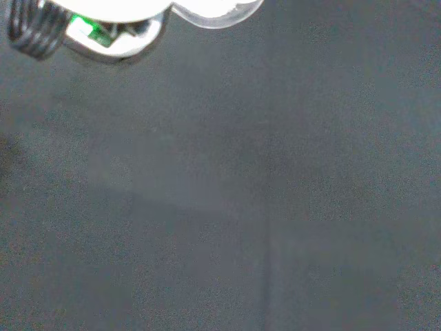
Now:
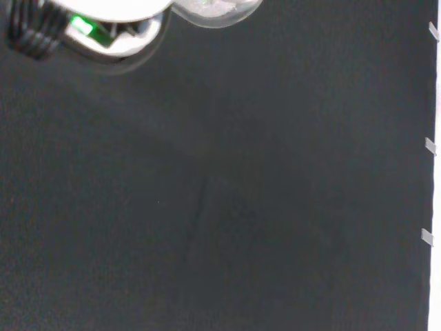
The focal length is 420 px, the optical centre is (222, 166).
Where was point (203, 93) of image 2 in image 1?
[244, 156]
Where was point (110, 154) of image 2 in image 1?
[155, 241]
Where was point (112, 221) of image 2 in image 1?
[169, 312]
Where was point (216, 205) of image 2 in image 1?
[287, 272]
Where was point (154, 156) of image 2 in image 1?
[202, 233]
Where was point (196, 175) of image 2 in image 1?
[256, 243]
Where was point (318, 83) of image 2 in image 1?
[377, 114]
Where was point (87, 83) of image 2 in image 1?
[119, 177]
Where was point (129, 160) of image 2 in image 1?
[177, 242]
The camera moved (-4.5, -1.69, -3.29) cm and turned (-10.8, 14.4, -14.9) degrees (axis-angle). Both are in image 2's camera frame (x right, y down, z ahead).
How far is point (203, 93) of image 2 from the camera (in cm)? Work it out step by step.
Same point in image 1: (244, 156)
Lens distortion: small
With the camera's turn undone = (244, 156) rotated by (10.8, -14.4, 14.9) degrees = (150, 67)
Parallax in x = 150 - 203 = -53 px
Pixels from centre = 150 - 222 = -72 px
Depth = (focal length × move right - pixels from centre × move ahead) / parallax = (420 × (-4.5) - (-72) × (-3.29)) / (-53) = (-1890 - 236.88) / (-53) = -2126.88 / (-53) = 40.1 cm
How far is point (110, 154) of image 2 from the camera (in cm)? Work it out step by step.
Same point in image 1: (155, 241)
Lens distortion: small
With the camera's turn undone = (155, 241) rotated by (10.8, -14.4, 14.9) degrees = (34, 129)
Parallax in x = 34 - 110 = -76 px
Pixels from centre = 34 - 222 = -188 px
Depth = (focal length × move right - pixels from centre × move ahead) / parallax = (420 × (-4.5) - (-188) × (-3.29)) / (-76) = (-1890 - 618.52) / (-76) = -2508.52 / (-76) = 33.0 cm
